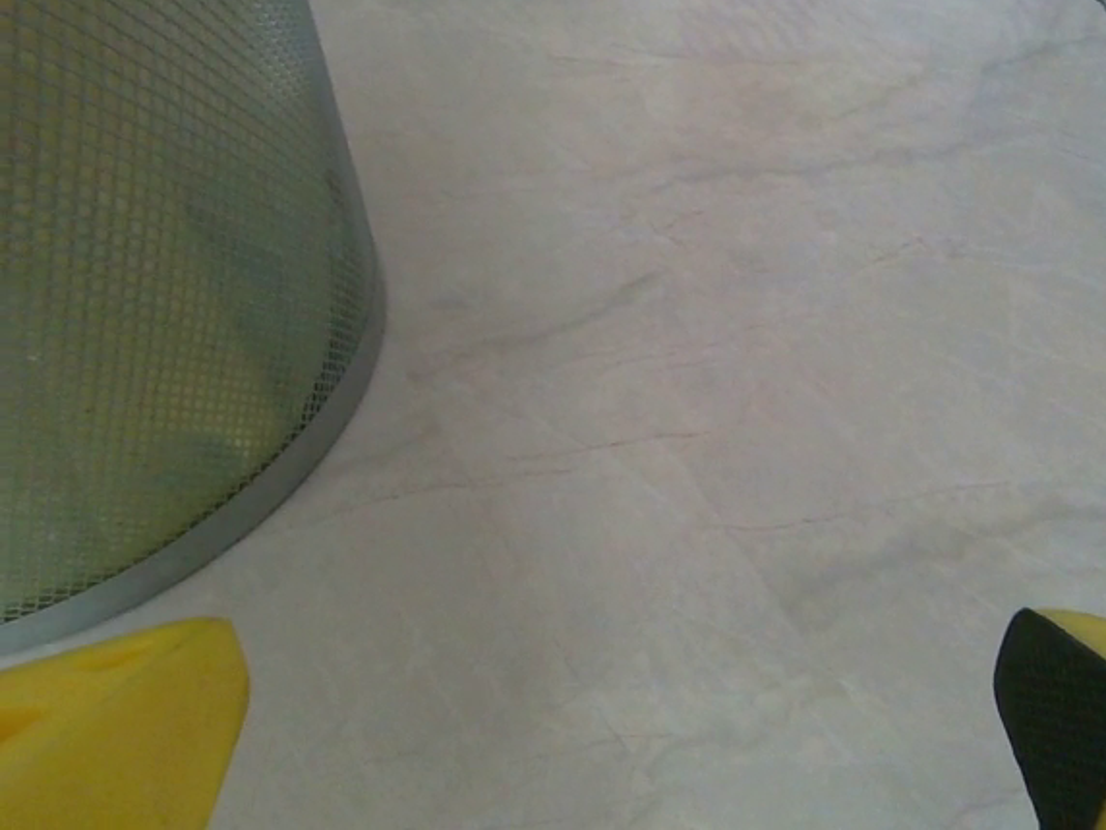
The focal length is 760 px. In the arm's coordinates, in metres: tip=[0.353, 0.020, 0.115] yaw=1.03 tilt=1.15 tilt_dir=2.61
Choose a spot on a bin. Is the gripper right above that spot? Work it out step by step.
Bin: at (157, 250)
Going straight down, the gripper lands at: (632, 813)
Offset right in the picture ~ -0.095 m
Offset up in the picture ~ 0.086 m
Picture right, in the arm's axes = (cos(yaw), sin(yaw)) = (cos(1.03), sin(1.03)) = (0.515, 0.857)
Picture up, in the arm's axes = (-sin(yaw), cos(yaw)) = (-0.857, 0.515)
Move = offset right * picture right + offset up * picture up = -0.095 * (0.515, 0.857) + 0.086 * (-0.857, 0.515) = (-0.123, -0.037) m
Target = tip + move = (0.353, 0.020) + (-0.123, -0.037) = (0.230, -0.017) m
Length of the move = sqrt((-0.123)**2 + (-0.037)**2) = 0.128 m
Lined up (within 0.02 m)? 0.128 >= 0.02, so no
